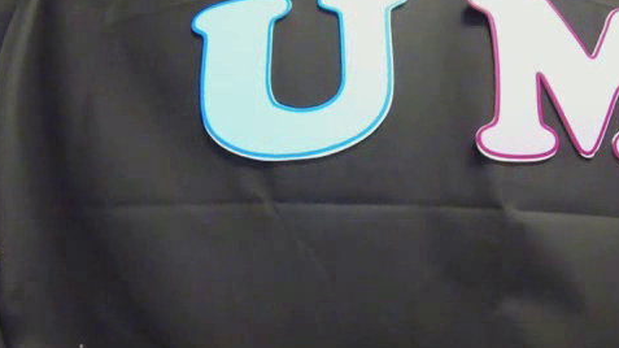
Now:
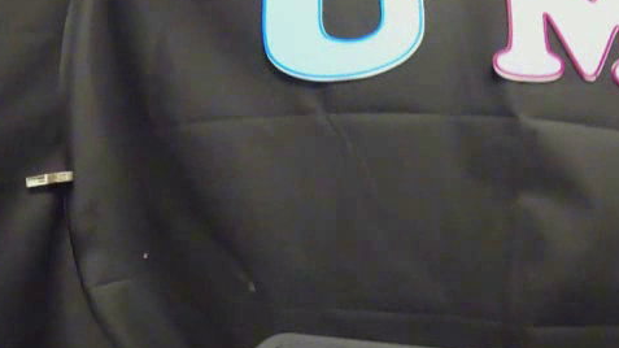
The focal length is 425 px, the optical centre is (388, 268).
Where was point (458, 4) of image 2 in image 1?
[434, 61]
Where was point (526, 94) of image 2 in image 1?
[513, 178]
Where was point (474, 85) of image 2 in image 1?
[452, 167]
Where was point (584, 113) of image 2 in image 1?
[579, 199]
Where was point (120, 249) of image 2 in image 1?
[51, 339]
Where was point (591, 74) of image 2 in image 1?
[588, 150]
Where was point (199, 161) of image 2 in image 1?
[128, 251]
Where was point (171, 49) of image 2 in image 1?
[100, 111]
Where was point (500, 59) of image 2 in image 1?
[485, 134]
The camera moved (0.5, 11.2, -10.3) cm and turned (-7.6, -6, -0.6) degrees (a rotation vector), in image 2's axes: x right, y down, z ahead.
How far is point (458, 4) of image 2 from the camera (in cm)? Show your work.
In image 1: (434, 61)
Lens distortion: too large to triangulate
Estimated depth ≈ 56.9 cm
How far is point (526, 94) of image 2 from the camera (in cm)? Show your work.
In image 1: (513, 178)
Lens distortion: too large to triangulate
Estimated depth ≈ 60.7 cm
